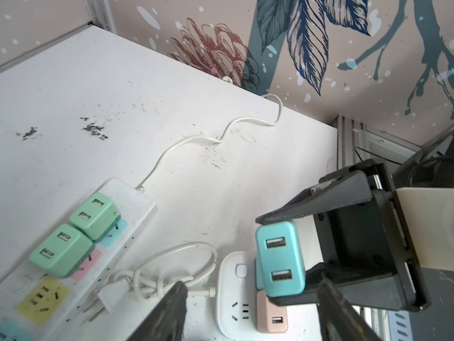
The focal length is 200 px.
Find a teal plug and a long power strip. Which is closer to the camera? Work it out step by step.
Teal plug: at (279, 259), depth ≈ 12.1 cm
Long power strip: at (140, 201), depth ≈ 29.4 cm
Compare the depths: 12.1 < 29.4
Closer: teal plug
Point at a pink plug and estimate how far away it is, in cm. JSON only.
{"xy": [270, 311], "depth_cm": 22.0}
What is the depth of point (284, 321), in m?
0.219
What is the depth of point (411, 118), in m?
0.544
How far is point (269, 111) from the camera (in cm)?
52.2
